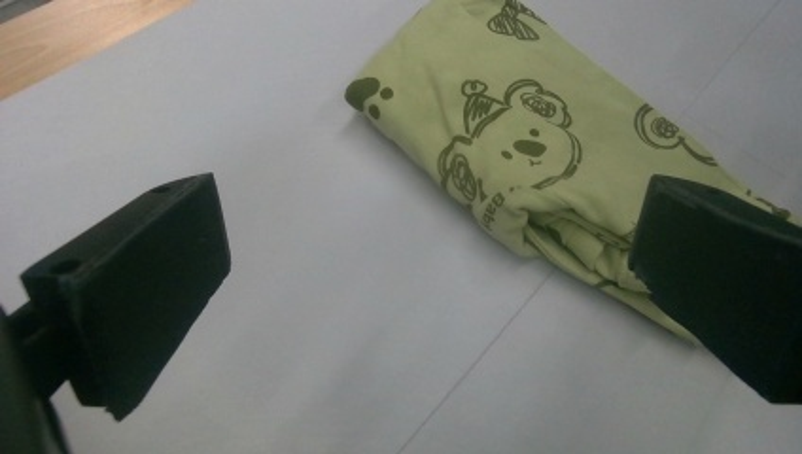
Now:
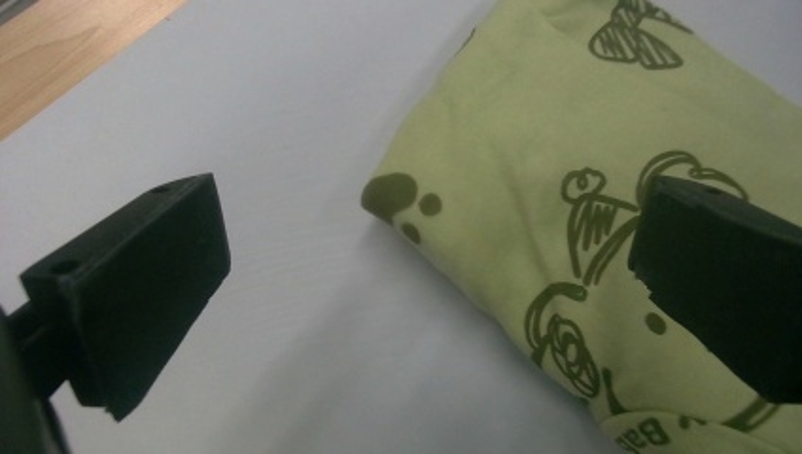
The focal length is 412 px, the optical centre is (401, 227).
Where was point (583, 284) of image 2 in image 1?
[470, 137]
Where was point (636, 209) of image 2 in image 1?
[503, 104]
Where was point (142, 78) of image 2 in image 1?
[195, 27]
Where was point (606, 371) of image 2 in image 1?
[479, 180]
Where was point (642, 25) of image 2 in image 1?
[518, 17]
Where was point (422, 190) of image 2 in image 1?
[382, 85]
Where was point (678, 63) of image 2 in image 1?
[536, 38]
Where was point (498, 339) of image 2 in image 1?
[424, 187]
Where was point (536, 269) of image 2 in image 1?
[445, 130]
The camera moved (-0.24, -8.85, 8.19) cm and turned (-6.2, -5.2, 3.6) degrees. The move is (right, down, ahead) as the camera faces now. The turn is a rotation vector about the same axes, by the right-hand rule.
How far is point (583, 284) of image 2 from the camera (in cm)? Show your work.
Same point in image 1: (470, 137)
Lens distortion: small
Corrected for the turn = (470, 137) rotated by (6.2, 5.2, -3.6) degrees = (504, 81)
Disparity in y = 81 - 284 = -203 px
Pixels from centre = 81 - 227 = -146 px
Depth = (focal length * move down - pixels from centre * move ahead) / disparity = (412 * (-8.85) - (-146) * 8.19) / (-203) = (-3646.2 - (-1195.74)) / (-203) = -2450.46 / (-203) = 12.1 cm
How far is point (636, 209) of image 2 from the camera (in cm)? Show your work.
Same point in image 1: (503, 104)
Lens distortion: small
Corrected for the turn = (503, 104) rotated by (6.2, 5.2, -3.6) degrees = (539, 42)
Disparity in y = 42 - 209 = -167 px
Pixels from centre = 42 - 227 = -185 px
Depth = (focal length * move down - pixels from centre * move ahead) / disparity = (412 * (-8.85) - (-185) * 8.19) / (-167) = (-3646.2 - (-1515.15)) / (-167) = -2131.05 / (-167) = 12.8 cm
